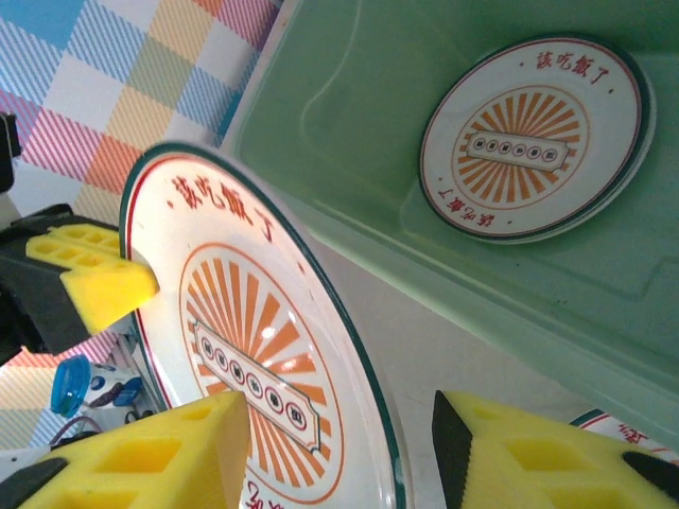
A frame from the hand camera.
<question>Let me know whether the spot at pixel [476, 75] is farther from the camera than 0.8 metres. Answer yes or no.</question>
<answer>No</answer>
